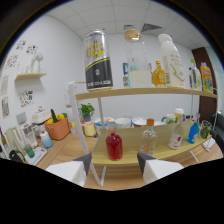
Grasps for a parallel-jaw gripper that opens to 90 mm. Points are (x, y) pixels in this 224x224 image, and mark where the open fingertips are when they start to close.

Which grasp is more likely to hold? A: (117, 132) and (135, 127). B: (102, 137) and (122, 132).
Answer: B

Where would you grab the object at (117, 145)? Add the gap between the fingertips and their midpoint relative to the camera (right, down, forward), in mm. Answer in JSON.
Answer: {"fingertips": [[104, 136], [120, 133]], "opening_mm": 36, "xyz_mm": [2, 49, 188]}

